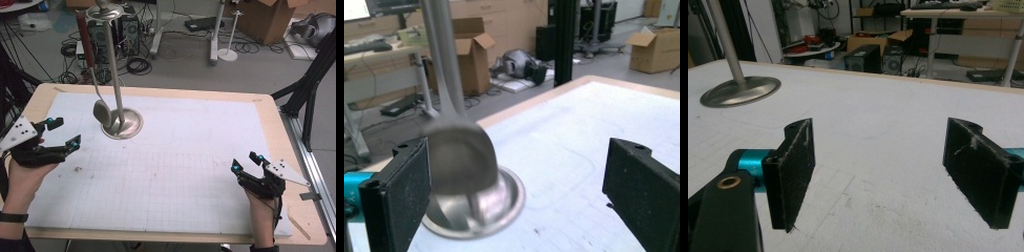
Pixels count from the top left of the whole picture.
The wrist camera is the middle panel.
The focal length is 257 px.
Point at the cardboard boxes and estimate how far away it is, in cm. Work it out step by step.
Position in the image: (658, 48)
Edge pixels: (658, 72), (659, 29)
Size in pixels = √((659 − 658)² + (72 − 29)²) = 43 px
Real size ≈ 41.2 cm
Distance from the camera = focal length × real size / size in pixels = 257 × 41.2 / 43 = 246.2 cm
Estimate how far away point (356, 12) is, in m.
1.482
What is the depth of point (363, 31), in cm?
212.4
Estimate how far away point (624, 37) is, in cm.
374.1
